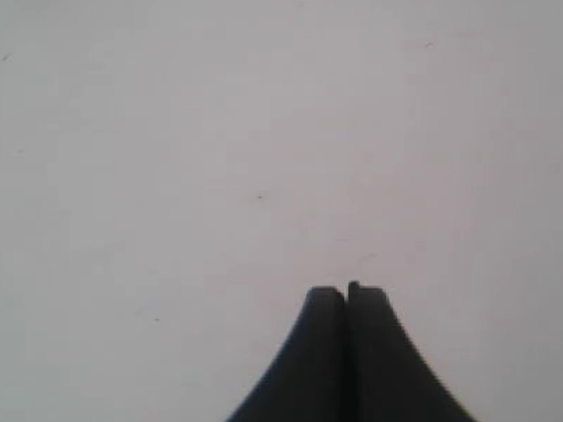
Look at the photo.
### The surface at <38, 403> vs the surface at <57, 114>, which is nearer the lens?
the surface at <38, 403>

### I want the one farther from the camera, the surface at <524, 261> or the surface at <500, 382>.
the surface at <524, 261>

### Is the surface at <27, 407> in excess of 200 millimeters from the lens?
yes

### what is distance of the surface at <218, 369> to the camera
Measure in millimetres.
293 millimeters

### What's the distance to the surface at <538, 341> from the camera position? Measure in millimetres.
280 millimeters

